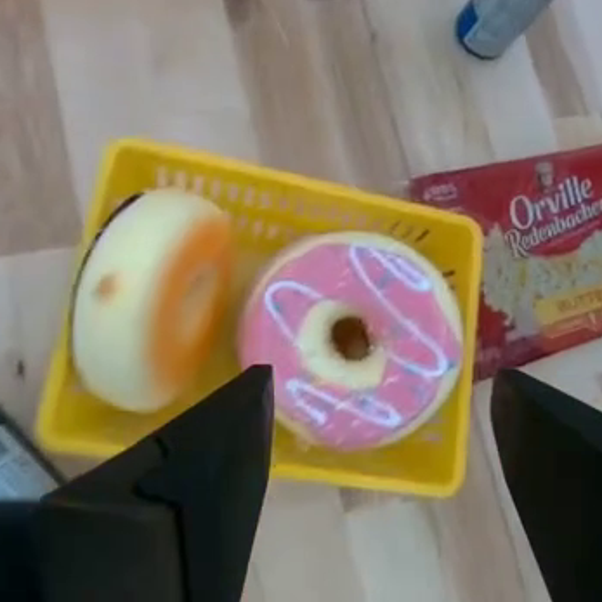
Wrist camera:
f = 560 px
The along-axis distance from the fingertips to the pink-iced donut at (349, 340) works out to 97 mm.
The up/down move of the end effector in its own frame that lines it up with the yellow basket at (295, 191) is 15 mm up.
Measured against the claw, the cream donut at (151, 299) lies left.
Moving straight along its axis, the tool tip reaches the level of the yellow basket after 128 mm.
The left-right offset of the yellow basket with respect to the end effector is 25 mm left.
